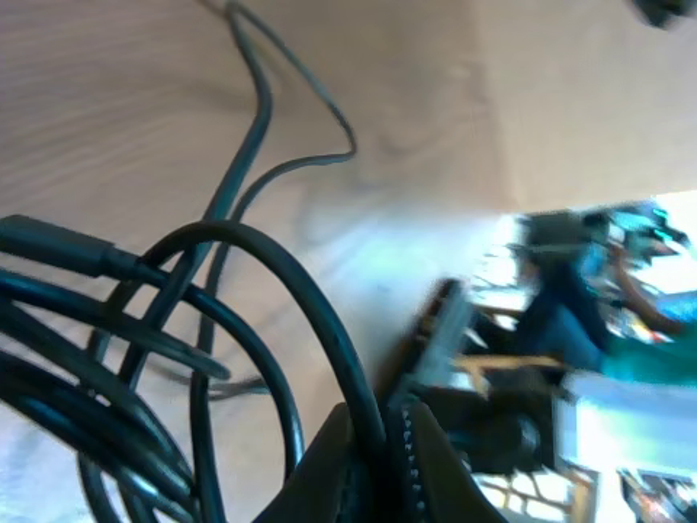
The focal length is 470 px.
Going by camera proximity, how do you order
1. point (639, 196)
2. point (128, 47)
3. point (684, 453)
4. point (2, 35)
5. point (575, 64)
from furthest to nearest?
1. point (639, 196)
2. point (575, 64)
3. point (684, 453)
4. point (128, 47)
5. point (2, 35)

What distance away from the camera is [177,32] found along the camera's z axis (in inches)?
11.44

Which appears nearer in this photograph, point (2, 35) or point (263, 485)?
point (2, 35)

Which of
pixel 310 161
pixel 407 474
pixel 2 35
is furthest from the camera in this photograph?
pixel 310 161

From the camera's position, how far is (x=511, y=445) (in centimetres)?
35.3

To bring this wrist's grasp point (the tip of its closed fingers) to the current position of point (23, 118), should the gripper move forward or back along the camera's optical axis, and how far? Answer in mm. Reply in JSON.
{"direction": "forward", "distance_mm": 126}

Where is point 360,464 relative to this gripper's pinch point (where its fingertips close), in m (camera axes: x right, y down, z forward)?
(-0.004, -0.001, -0.019)

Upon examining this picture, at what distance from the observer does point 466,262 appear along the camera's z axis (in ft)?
2.23

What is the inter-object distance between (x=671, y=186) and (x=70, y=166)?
837 millimetres

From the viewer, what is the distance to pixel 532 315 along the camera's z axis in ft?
6.11

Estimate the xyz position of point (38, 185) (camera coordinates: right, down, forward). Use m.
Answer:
(-0.142, -0.035, 0.224)

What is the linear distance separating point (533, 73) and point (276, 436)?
0.69m

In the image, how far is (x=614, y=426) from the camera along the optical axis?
0.32 m

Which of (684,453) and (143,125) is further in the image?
(684,453)

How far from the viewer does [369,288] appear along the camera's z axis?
45.5 cm

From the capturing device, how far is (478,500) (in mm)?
58

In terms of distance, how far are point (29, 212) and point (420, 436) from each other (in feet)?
0.71

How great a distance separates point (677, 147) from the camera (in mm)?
706

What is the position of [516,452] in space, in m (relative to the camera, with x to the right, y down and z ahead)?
(0.129, 0.147, 0.353)

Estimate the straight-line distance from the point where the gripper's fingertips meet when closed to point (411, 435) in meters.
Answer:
0.02

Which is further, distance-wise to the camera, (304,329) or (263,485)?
(304,329)

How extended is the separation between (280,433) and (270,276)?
114mm

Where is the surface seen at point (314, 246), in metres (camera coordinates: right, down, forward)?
(-0.027, -0.012, 0.388)

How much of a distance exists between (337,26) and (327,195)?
0.16 metres

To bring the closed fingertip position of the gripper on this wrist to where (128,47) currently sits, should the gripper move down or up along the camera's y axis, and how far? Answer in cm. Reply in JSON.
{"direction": "up", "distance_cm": 15.1}

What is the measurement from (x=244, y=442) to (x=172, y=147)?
0.19 m

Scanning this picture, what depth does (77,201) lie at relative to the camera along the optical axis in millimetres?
238
